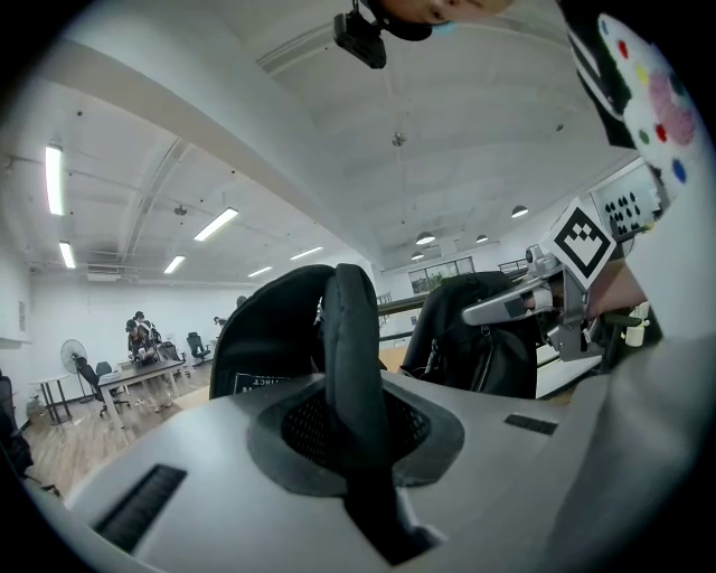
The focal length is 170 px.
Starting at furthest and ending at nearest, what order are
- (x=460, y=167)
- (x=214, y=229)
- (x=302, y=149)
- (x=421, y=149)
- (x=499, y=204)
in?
1. (x=499, y=204)
2. (x=460, y=167)
3. (x=421, y=149)
4. (x=214, y=229)
5. (x=302, y=149)

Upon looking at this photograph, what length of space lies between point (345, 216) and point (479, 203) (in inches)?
221.21

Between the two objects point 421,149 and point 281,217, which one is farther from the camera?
point 281,217

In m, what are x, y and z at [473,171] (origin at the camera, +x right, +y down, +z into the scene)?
(3.208, -3.134, 3.535)

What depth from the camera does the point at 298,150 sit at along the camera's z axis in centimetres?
142.4

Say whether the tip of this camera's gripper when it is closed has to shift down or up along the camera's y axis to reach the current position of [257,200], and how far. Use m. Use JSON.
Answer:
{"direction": "up", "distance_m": 1.944}

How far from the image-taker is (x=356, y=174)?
3278mm

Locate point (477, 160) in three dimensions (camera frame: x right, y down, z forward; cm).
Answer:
(304.4, -317.4, 312.3)

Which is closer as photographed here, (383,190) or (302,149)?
(302,149)

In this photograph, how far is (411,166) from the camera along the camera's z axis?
10.816 feet

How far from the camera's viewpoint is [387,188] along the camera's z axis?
159.35 inches

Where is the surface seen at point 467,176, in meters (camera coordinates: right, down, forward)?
(3.094, -3.081, 3.727)

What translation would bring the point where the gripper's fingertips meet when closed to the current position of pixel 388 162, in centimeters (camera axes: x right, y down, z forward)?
(68.3, -269.8, 299.9)

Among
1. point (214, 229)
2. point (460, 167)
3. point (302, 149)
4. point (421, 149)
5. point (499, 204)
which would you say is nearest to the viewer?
point (302, 149)

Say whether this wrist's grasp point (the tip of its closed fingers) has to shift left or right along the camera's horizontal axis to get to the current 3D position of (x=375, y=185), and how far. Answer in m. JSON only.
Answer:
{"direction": "right", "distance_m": 0.462}

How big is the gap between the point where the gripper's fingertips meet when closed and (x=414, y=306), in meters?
1.10

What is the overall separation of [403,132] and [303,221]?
11.545 feet

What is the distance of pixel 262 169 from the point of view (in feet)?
3.30

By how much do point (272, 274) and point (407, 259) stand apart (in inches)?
224.03

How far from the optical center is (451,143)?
2624mm

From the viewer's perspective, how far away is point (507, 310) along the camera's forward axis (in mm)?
171

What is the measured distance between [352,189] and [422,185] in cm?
197.2

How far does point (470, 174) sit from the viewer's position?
11.896 feet

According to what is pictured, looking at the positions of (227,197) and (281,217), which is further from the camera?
(281,217)

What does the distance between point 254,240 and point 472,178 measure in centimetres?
691.7

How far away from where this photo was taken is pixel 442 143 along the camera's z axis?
2640mm

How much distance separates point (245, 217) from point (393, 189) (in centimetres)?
390.0
